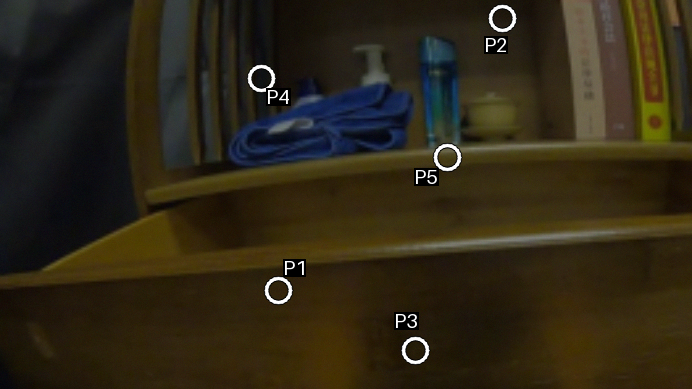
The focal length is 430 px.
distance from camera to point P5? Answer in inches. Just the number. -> 12.8
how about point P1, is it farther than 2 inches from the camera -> Yes.
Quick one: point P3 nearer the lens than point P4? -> Yes.
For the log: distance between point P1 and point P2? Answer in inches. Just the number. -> 26.7
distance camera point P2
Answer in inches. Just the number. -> 24.7
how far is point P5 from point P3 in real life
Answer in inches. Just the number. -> 9.0
